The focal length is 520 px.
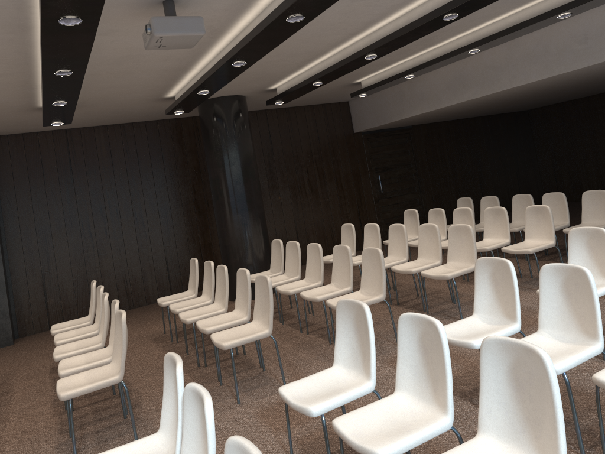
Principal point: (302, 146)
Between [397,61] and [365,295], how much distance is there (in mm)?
3813

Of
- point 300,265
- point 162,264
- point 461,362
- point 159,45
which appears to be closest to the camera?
point 159,45

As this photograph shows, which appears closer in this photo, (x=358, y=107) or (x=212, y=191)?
(x=212, y=191)

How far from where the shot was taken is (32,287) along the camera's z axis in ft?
26.6

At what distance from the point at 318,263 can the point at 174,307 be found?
1.75m

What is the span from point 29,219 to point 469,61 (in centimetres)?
734

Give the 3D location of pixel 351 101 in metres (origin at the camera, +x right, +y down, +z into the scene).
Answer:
(1.05, -0.97, 11.06)

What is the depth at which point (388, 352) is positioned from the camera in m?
4.73

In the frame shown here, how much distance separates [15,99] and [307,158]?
5742mm

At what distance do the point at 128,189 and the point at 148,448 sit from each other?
668cm

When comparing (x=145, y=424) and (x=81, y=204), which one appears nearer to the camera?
(x=145, y=424)

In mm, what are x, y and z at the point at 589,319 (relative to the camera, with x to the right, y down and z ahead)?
(1703, 1024, 3074)

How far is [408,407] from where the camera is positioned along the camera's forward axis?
8.70 ft

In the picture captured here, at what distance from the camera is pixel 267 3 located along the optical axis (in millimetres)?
4237

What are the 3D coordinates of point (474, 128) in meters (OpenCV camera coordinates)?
(4.22, -0.45, 12.69)

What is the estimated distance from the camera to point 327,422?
359cm

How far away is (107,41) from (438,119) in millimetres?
8210

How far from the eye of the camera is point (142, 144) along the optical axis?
30.0 ft

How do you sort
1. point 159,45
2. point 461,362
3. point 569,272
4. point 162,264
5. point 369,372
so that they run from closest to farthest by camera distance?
point 369,372 → point 569,272 → point 159,45 → point 461,362 → point 162,264

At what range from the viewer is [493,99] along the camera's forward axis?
8612 mm

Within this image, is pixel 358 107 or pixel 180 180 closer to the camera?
pixel 180 180

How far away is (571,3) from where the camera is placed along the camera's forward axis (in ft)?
17.1

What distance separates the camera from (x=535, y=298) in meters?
5.57
